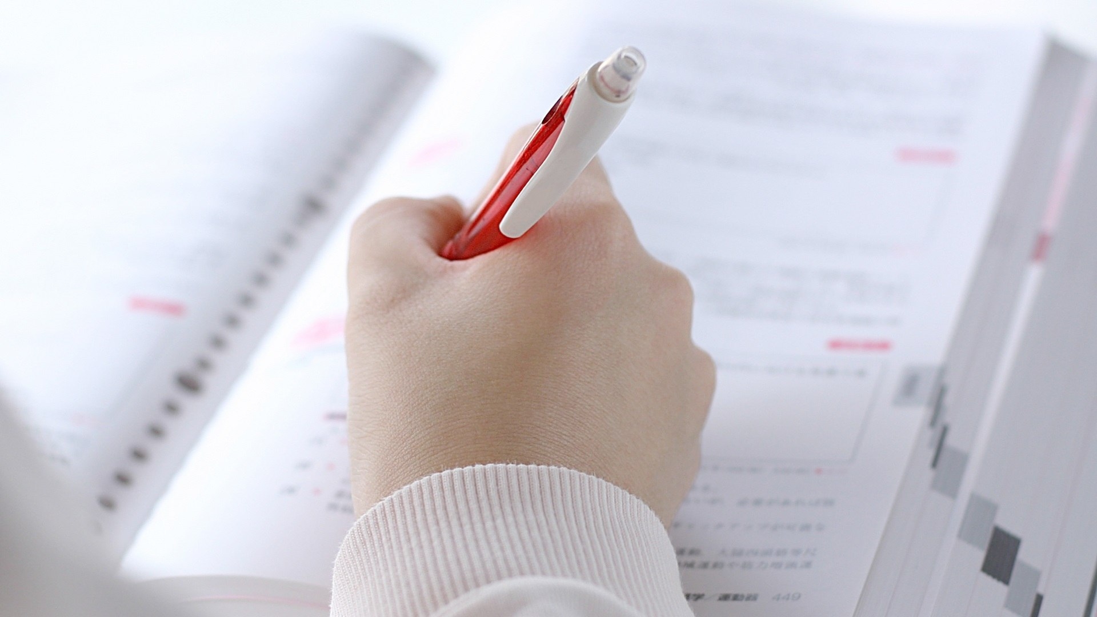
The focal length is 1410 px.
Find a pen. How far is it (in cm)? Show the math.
Location: (553, 155)
Opposite edges: (463, 258), (639, 49)
Span in pixels = √((639 − 463)² + (258 − 49)²) = 273 px
Real span ≈ 6.0 cm
Distance = focal length × real span ÷ span in pixels = 1410 × 6.0 ÷ 273 = 31.0 cm
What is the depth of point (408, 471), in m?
0.296
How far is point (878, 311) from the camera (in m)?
0.417
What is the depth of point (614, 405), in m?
0.310
